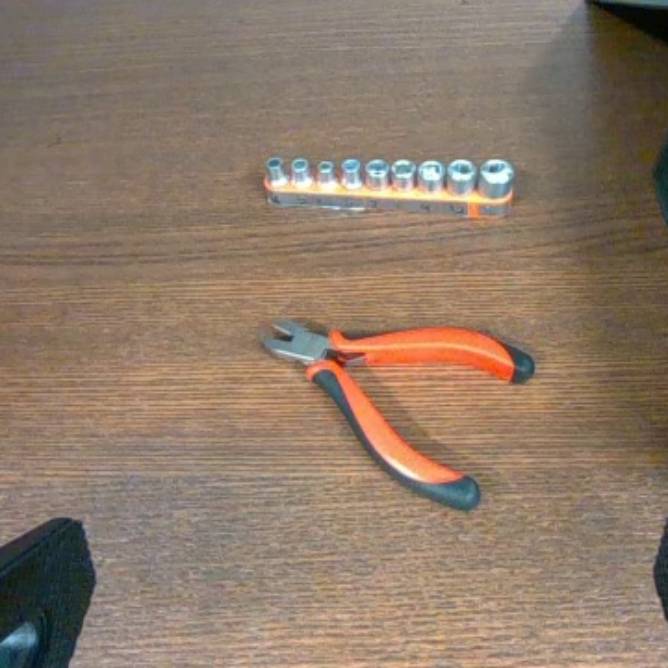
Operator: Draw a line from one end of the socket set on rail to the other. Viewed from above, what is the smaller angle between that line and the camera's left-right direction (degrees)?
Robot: 10 deg.
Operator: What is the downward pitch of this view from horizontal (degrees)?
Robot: 57 deg.
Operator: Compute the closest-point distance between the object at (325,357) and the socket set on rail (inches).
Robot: 2.8 inches.
